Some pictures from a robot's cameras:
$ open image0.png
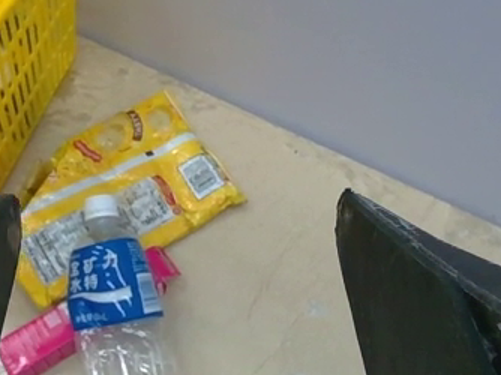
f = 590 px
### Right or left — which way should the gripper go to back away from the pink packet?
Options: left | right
right

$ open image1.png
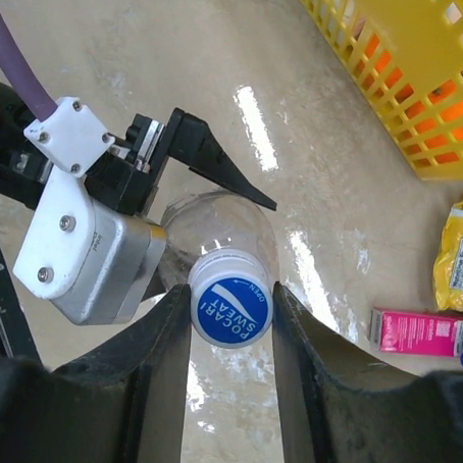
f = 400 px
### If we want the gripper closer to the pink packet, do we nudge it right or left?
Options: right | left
right

